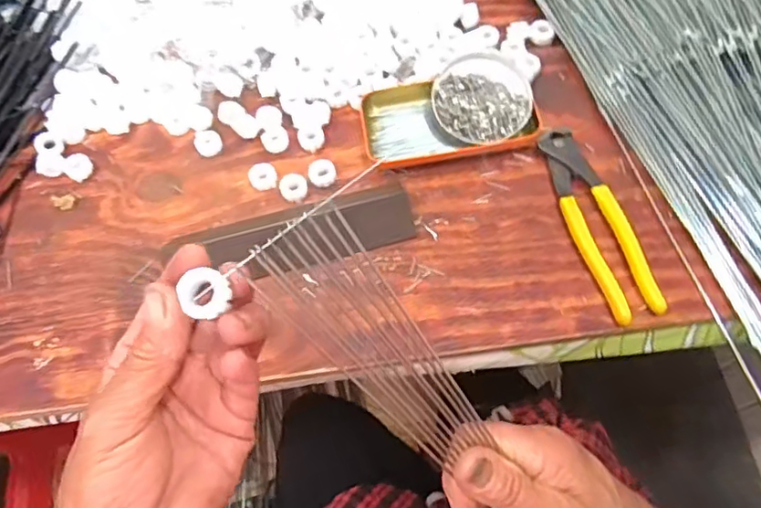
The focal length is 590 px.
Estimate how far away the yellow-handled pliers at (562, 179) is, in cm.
45.4
